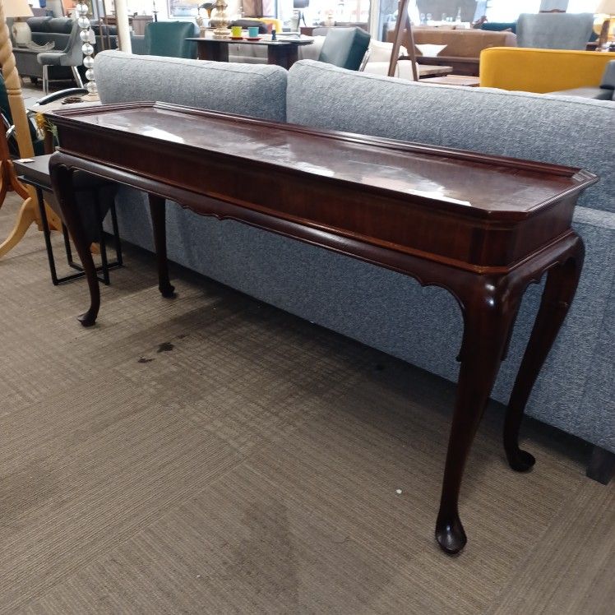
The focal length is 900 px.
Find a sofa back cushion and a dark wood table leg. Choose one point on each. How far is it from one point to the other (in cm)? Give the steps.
Sofa back cushion: at (193, 84), depth: about 295.2 cm
Dark wood table leg: at (473, 391), depth: about 202.0 cm
Offset across the image: about 119.0 cm
Depth offset = 295.2 - 202.0 = 93.2 cm
Distance = sqrt(offset across the image^2 + depth offset^2) = sqrt(119.0^2 + 93.2^2) = 151.2 cm
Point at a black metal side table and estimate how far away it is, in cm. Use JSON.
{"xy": [95, 223], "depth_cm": 329.0}
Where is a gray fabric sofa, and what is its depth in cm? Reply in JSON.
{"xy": [362, 282], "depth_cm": 265.0}
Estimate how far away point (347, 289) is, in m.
2.700
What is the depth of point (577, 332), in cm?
228.7
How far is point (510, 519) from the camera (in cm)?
228.3
